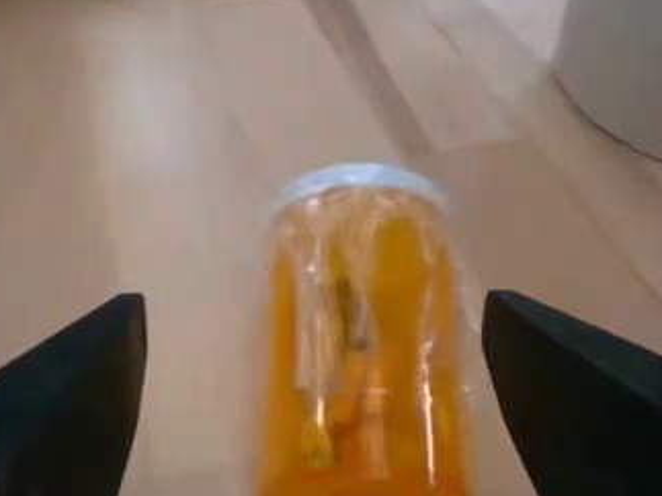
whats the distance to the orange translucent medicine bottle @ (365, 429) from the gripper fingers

roughly 0.022 m

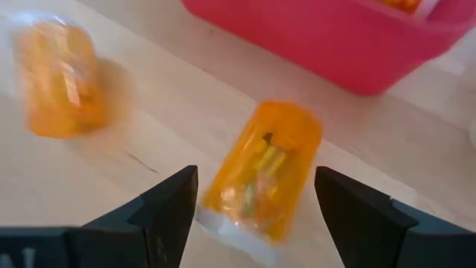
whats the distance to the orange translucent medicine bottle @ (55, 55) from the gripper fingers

roughly 0.143 m

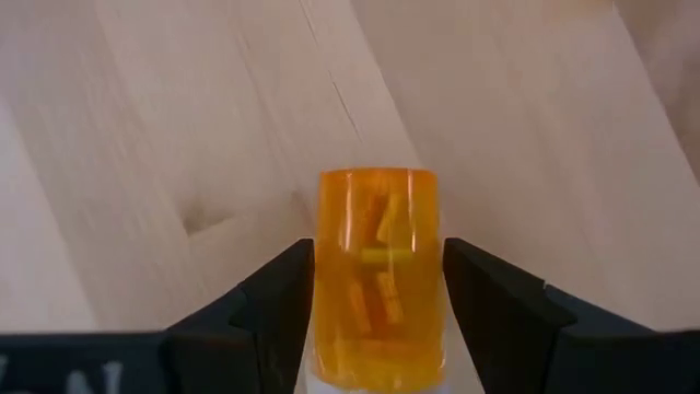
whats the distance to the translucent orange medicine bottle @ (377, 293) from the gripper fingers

roughly 0.014 m

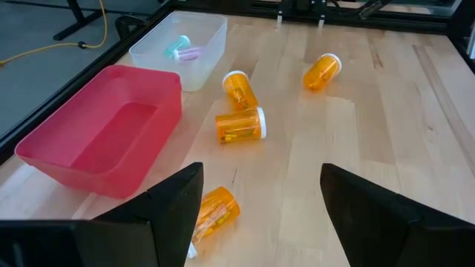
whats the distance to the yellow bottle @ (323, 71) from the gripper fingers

roughly 0.379 m

